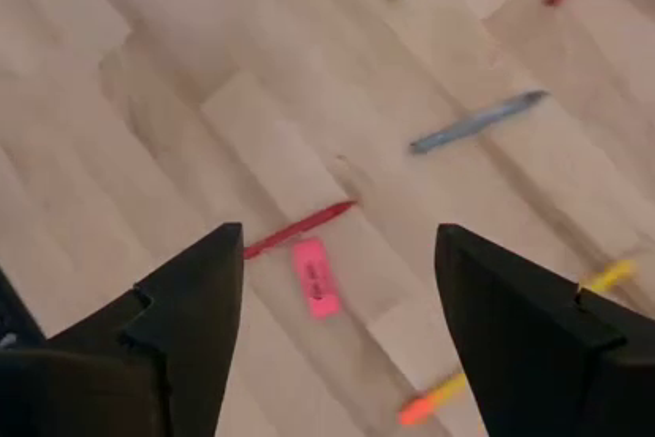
Panning a tight window horizontally from the orange stick @ (451, 390) toward the red crayon @ (299, 230): is that a pan to the left or right?
left

Coming at the orange stick @ (451, 390) from the side opposite the pink eraser @ (314, 274): is that the right or left in the camera image?
right

If the photo is cropped starting at the upper edge, would the orange stick @ (451, 390) be removed before the red crayon @ (299, 230)?
no

